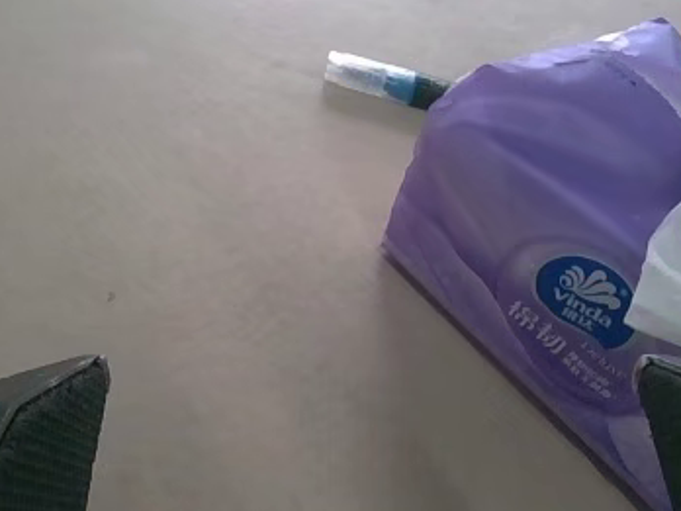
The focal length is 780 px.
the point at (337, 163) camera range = 24.0 cm
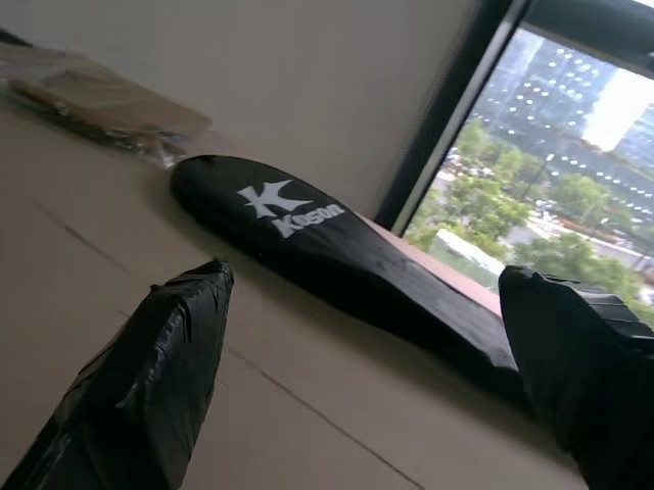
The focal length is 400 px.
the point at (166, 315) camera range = 6.9 cm
